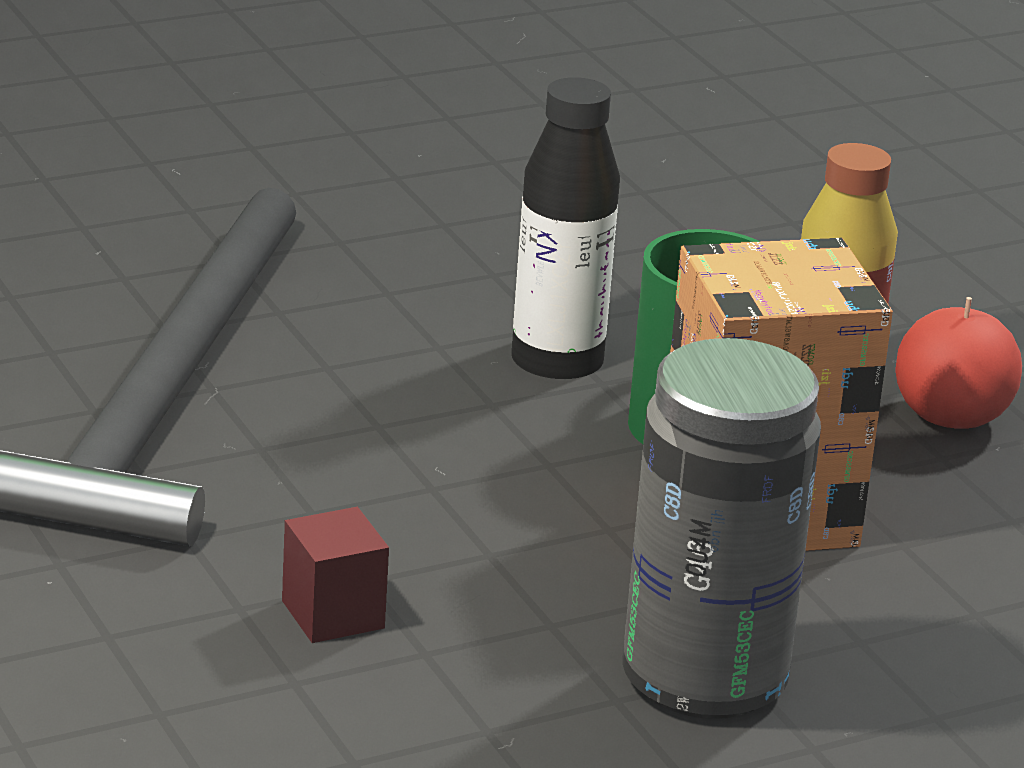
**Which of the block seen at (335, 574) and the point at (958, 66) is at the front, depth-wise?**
The block seen at (335, 574).

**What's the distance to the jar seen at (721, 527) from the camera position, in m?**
1.31 m.

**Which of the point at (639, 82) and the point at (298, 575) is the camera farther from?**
The point at (639, 82).

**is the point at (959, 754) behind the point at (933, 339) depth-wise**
No.

